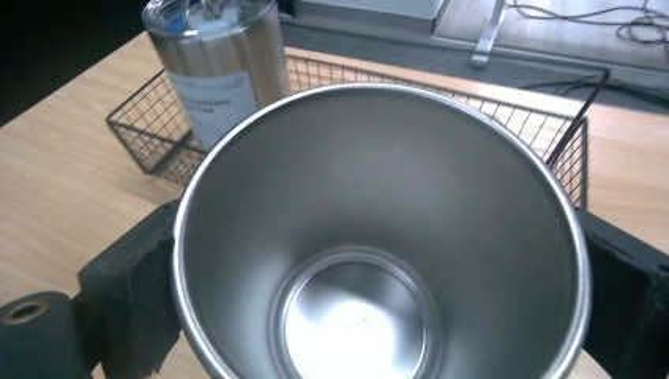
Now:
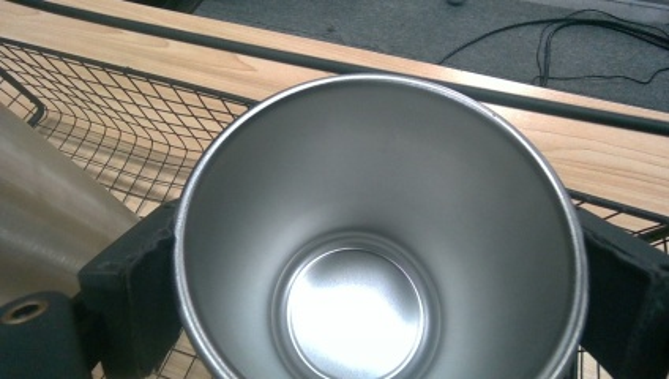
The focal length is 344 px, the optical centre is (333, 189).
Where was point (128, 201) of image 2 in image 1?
hidden
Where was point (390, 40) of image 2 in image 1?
hidden
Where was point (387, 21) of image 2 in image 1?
hidden
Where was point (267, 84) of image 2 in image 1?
hidden
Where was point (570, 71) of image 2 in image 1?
hidden
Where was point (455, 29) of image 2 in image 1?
hidden
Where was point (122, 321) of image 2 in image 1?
on the gripper
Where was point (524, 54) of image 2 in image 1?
hidden
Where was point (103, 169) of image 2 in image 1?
hidden
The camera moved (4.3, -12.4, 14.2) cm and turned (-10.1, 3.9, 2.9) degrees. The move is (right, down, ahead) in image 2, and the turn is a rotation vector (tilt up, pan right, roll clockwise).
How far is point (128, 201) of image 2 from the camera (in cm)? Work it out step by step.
Match in image 1: hidden, so can't triangulate
Depth: about 21.6 cm
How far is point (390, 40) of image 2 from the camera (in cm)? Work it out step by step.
Match in image 1: hidden, so can't triangulate
Depth: about 121.4 cm
